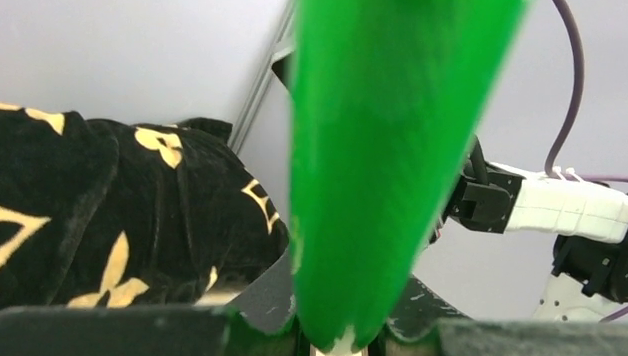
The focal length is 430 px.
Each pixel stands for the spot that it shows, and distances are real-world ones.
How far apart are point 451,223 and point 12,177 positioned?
72.2cm

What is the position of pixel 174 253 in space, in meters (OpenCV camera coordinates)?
(-0.201, 0.109, 0.640)

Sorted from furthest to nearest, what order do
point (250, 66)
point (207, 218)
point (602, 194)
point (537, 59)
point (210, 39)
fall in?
point (250, 66)
point (210, 39)
point (537, 59)
point (207, 218)
point (602, 194)

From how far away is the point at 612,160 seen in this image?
0.733 metres

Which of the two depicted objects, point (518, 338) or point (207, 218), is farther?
point (207, 218)

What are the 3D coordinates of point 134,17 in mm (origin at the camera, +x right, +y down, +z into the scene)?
(-306, -275, 753)

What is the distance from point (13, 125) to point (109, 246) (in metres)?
0.183

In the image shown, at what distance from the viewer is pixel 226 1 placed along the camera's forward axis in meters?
0.892

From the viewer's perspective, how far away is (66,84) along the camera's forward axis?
28.15 inches

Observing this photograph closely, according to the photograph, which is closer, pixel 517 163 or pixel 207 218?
pixel 207 218

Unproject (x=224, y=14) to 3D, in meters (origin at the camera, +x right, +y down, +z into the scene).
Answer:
(-0.184, -0.339, 0.902)

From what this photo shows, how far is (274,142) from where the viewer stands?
1.068m

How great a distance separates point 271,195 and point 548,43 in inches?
26.76

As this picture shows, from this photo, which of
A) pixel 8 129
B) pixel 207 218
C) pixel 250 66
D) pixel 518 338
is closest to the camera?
pixel 518 338

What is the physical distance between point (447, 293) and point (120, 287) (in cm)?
60.5

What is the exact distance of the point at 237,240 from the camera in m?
0.786

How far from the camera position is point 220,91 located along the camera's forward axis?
997 mm

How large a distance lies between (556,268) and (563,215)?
0.121 m

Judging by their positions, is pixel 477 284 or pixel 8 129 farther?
pixel 477 284

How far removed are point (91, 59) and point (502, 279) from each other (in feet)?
2.746

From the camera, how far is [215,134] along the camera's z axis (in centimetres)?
98.0

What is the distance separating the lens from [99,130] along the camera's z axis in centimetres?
62.7

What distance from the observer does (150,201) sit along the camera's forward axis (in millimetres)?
605
